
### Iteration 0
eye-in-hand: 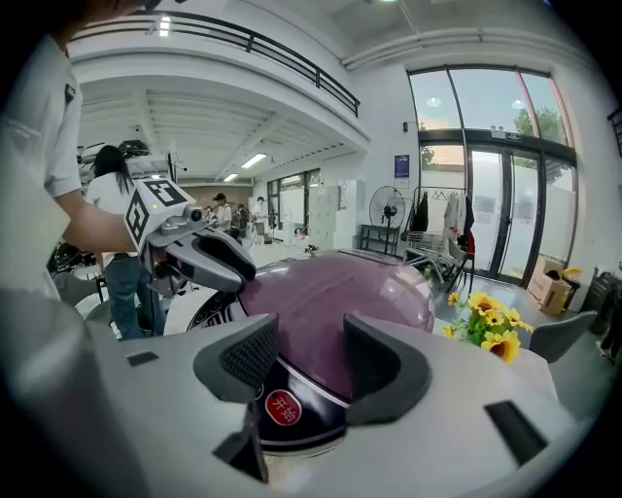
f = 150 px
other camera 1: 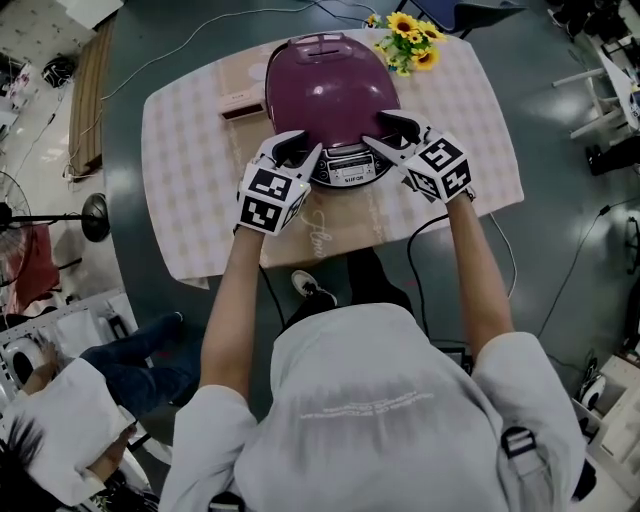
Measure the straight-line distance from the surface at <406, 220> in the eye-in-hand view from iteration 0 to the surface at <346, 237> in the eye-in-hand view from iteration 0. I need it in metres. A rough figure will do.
1.3 m
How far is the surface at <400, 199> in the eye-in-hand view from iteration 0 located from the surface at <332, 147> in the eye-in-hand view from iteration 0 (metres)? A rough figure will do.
2.2 m

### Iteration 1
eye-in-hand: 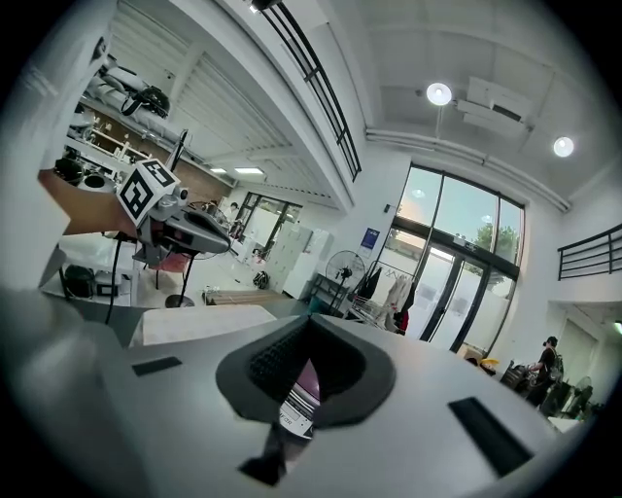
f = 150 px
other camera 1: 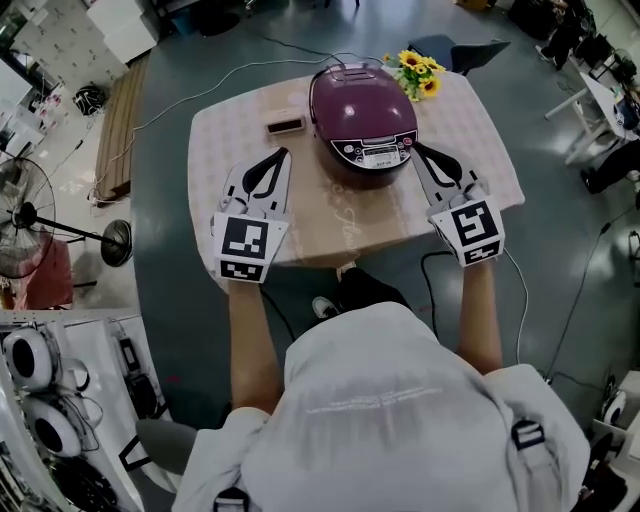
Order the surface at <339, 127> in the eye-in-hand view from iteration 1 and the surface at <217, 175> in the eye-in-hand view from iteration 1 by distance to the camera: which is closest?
the surface at <339, 127> in the eye-in-hand view from iteration 1
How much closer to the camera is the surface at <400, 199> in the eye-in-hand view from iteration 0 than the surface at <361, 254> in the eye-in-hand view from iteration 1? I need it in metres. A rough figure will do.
0.7 m
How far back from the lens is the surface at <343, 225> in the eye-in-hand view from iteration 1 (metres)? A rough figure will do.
3.6 m
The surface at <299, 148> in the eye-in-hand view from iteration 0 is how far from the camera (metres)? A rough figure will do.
3.4 m
